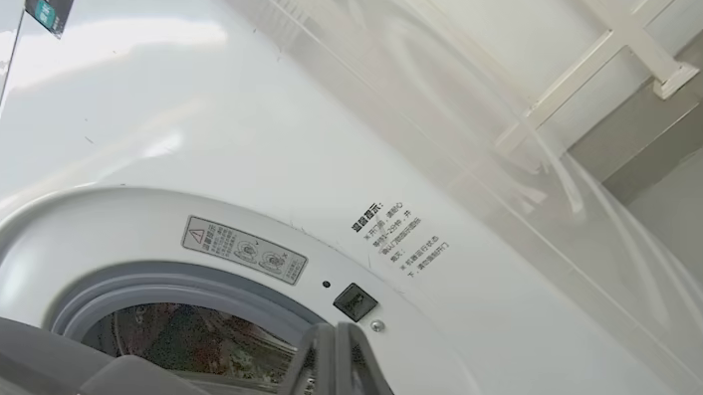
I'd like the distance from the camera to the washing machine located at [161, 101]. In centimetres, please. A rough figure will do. 26 cm.
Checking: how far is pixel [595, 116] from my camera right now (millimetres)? 1028 mm.
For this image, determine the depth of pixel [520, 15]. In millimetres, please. 984 mm.
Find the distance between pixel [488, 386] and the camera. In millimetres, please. 287 mm.
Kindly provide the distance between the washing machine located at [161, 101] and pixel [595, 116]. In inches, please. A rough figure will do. 38 in.
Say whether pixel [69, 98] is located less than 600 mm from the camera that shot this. Yes.
